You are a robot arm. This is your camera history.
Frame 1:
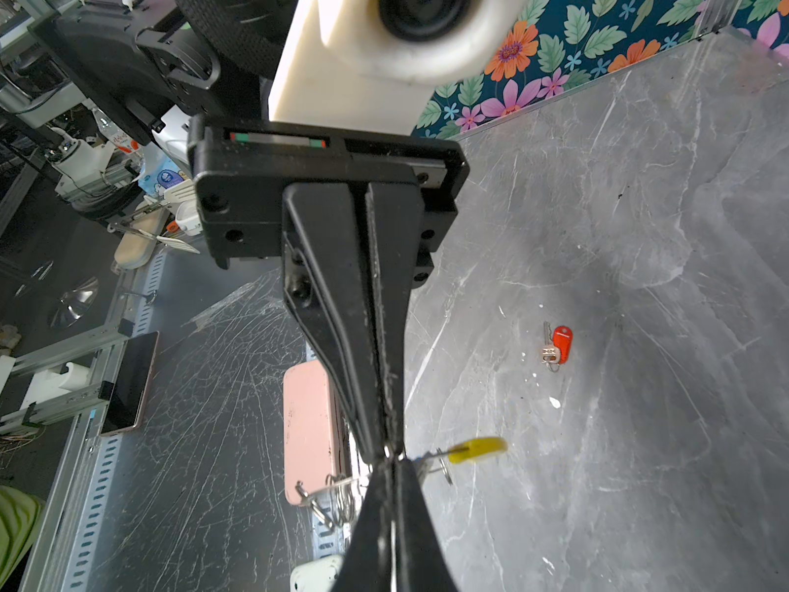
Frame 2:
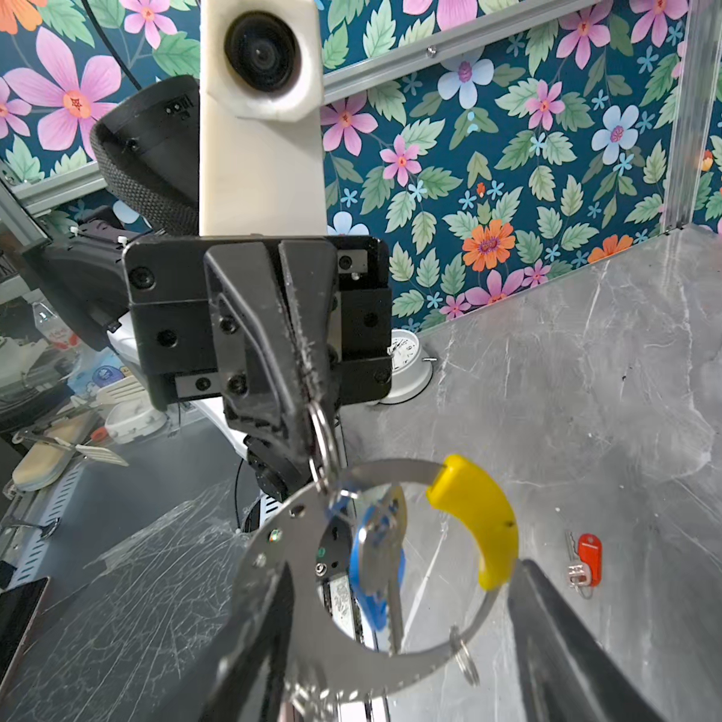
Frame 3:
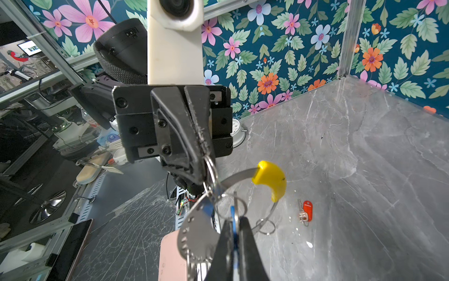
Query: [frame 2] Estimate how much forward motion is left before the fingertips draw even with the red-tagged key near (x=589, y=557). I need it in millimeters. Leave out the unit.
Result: 205
